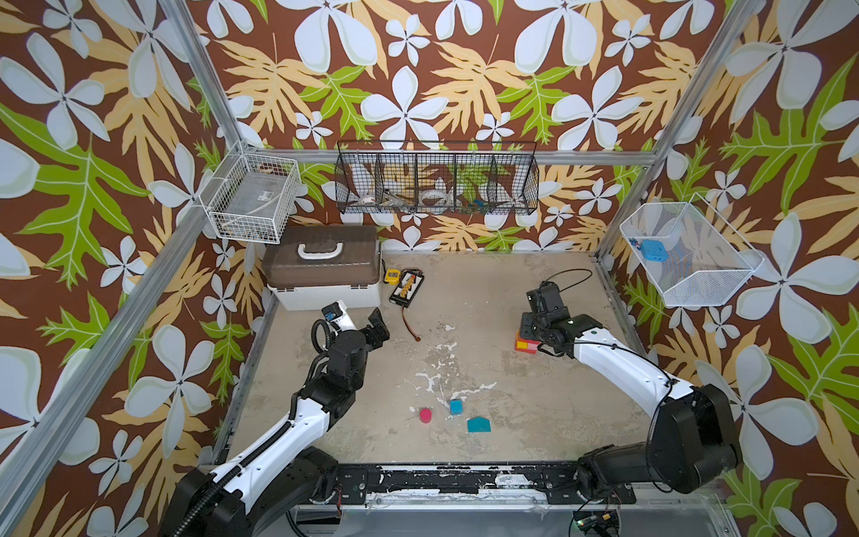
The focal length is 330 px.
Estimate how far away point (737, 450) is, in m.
0.44
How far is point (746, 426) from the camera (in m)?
0.69
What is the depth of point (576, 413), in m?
0.87
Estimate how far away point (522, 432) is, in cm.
83.9
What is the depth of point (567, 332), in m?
0.61
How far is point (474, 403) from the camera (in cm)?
88.1
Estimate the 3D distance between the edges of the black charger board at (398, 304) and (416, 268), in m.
0.15
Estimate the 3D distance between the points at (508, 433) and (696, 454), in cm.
46.4
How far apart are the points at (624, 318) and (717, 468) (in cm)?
74.4
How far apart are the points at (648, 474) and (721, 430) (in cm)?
14.1
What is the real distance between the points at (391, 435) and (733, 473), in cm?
77.1
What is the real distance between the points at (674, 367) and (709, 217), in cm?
40.4
